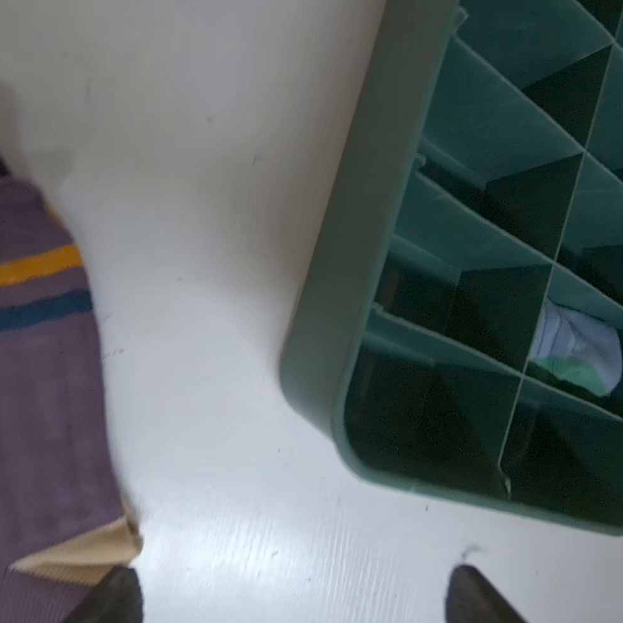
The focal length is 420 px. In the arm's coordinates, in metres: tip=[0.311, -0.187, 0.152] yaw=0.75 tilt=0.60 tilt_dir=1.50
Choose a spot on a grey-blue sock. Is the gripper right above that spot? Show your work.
Grey-blue sock: pixel (576, 356)
Going straight down, the gripper lands at: (169, 438)
Gap right in the image ≈ 0.229 m
Gap up in the image ≈ 0.035 m
Image right, in the arm's axes = (cos(yaw), sin(yaw)) = (cos(0.75), sin(0.75)) = (0.732, 0.682)
Image up, in the arm's axes = (-sin(yaw), cos(yaw)) = (-0.682, 0.732)
Move = gap right * image right + gap up * image up = 0.229 * (0.732, 0.682) + 0.035 * (-0.682, 0.732) = (0.144, 0.182) m
Goal = tip + move = (0.311, -0.187) + (0.144, 0.182) = (0.455, -0.005) m
Distance to move = sqrt(0.144^2 + 0.182^2) = 0.232 m
Lined up (within 0.02 m)? 0.232 >= 0.02, so no
